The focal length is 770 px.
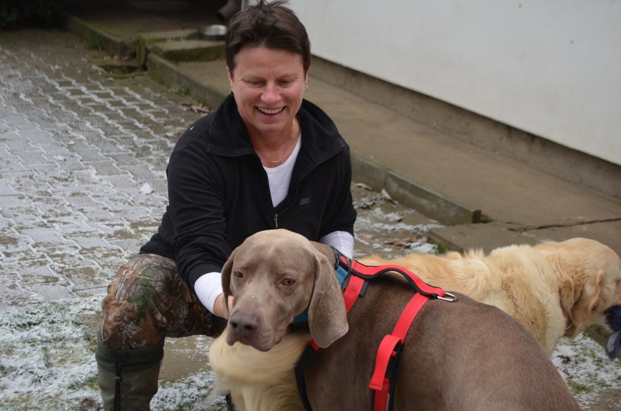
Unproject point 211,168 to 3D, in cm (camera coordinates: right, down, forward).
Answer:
(-41, -15, 315)

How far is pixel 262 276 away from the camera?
2.52m

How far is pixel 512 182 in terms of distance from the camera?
6555mm

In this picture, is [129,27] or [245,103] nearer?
[245,103]

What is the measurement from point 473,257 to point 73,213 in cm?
340

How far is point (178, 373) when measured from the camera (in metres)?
4.01

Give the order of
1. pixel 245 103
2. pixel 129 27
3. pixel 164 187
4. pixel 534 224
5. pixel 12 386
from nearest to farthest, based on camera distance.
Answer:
1. pixel 245 103
2. pixel 12 386
3. pixel 534 224
4. pixel 164 187
5. pixel 129 27

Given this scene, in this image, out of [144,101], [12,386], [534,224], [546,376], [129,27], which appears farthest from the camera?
[129,27]

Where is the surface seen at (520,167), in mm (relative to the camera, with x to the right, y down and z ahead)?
(1904, -347, 6973)

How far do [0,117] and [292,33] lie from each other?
617cm

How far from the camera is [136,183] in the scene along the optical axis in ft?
22.0

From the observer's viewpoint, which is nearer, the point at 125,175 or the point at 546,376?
the point at 546,376

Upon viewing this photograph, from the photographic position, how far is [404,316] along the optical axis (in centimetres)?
267

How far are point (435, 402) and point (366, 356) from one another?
32 centimetres

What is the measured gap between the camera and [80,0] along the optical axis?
45.5ft

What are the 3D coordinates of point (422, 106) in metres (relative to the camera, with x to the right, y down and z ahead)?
(1.19, -1.06, 8.21)

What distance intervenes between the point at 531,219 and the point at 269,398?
134 inches

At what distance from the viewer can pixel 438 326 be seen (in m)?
2.60

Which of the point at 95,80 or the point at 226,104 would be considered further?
the point at 95,80

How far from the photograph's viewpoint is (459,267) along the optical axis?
12.3ft

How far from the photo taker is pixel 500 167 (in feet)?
22.7

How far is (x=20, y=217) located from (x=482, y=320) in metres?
4.27

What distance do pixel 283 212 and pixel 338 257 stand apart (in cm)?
54
